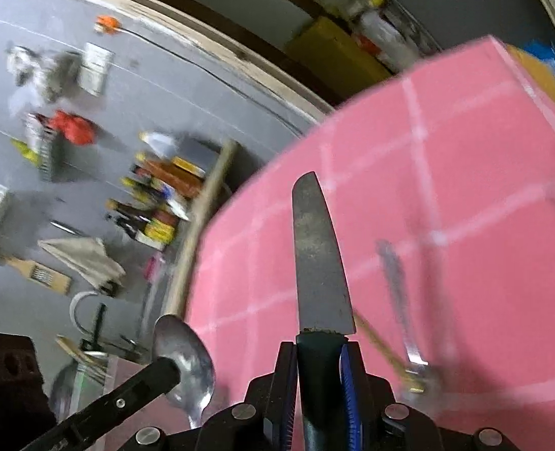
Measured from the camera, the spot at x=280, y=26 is 161.0 cm away.
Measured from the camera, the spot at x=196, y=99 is 81.0 cm away.
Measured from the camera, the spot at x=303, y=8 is 150.3 cm away.
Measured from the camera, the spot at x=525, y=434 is 6.8 cm away.
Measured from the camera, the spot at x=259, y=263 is 31.3 cm away.
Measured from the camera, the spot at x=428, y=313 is 13.6 cm away.
